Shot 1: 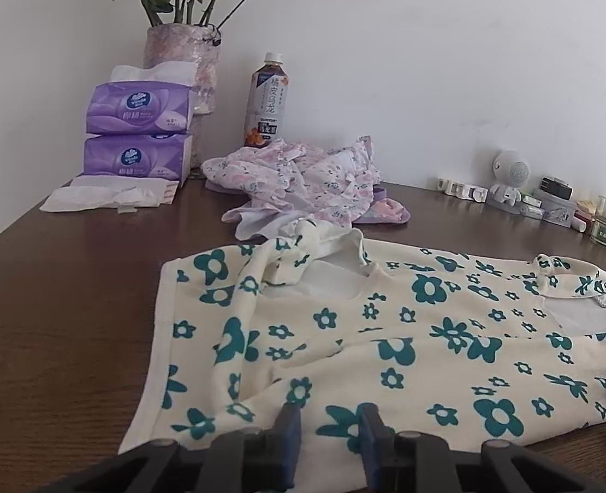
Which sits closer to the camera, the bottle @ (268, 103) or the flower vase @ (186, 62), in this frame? The flower vase.
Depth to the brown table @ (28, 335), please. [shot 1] About 19.7 cm.
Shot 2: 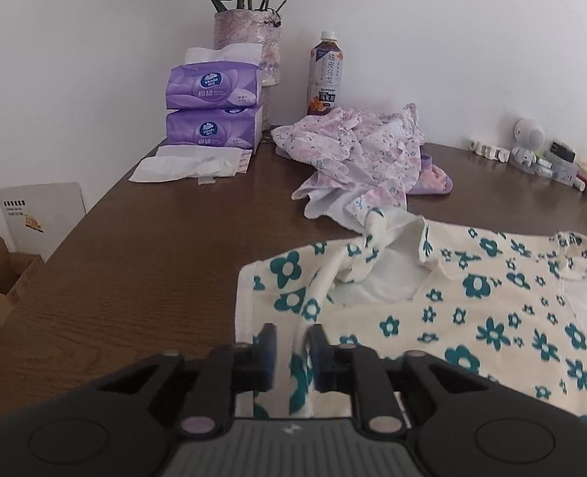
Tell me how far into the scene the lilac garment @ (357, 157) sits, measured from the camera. About 44.4 cm.
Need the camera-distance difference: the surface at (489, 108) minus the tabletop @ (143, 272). About 38.4 cm.
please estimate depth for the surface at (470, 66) About 57.1 cm.
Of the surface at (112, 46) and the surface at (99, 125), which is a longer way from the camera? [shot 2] The surface at (99, 125).
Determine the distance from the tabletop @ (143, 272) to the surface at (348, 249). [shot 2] About 16.4 cm.
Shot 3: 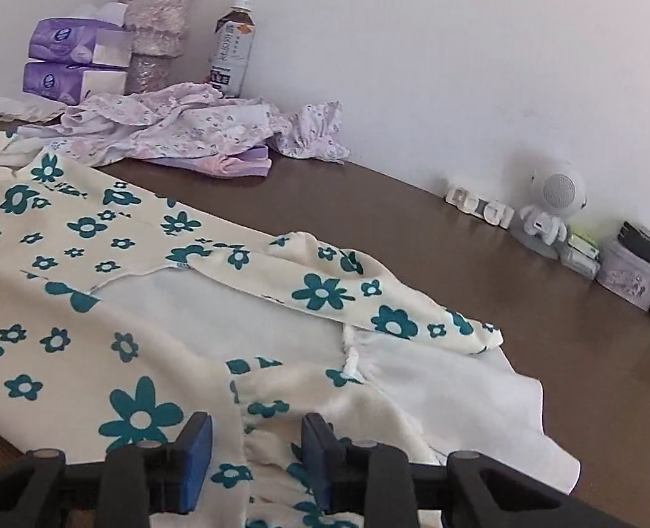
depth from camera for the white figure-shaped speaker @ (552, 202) About 59.3 cm.
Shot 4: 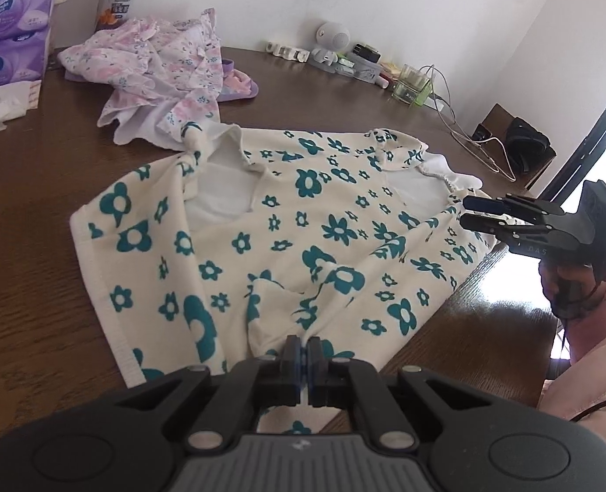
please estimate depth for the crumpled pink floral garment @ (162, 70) About 34.2 cm.
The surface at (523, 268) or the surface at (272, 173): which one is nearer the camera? The surface at (272, 173).
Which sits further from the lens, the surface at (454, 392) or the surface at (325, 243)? The surface at (325, 243).
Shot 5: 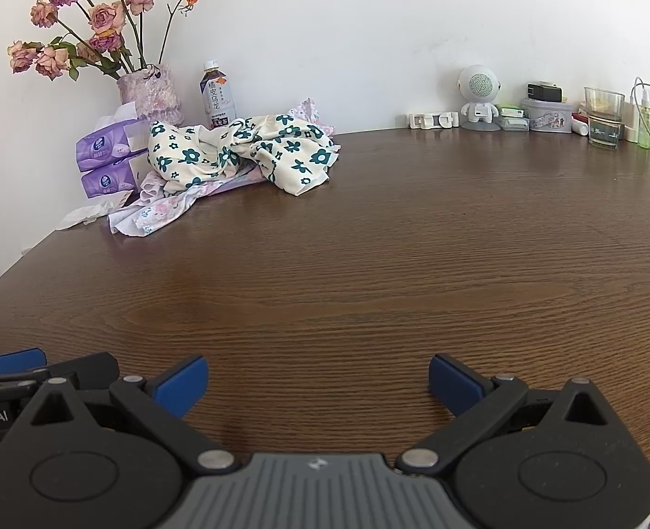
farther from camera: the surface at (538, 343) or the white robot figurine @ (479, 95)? The white robot figurine @ (479, 95).
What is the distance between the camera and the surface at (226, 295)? About 23.6 cm.
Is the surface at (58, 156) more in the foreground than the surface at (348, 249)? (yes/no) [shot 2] No.
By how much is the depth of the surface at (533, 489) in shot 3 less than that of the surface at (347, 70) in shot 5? 56.8 cm.
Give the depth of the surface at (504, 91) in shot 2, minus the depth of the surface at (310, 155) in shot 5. 14.7 cm.
